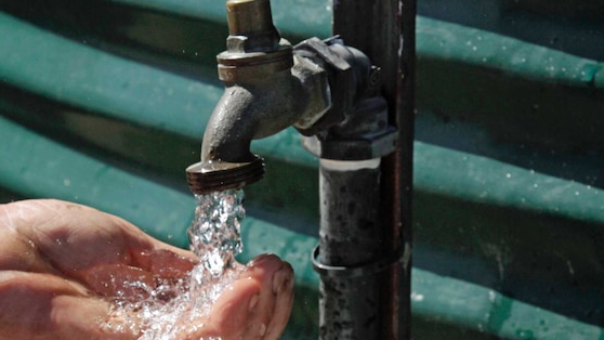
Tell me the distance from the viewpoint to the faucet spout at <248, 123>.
About 85.8 centimeters.
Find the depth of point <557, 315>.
About 103.7 centimeters.
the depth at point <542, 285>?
About 104.0 centimeters.
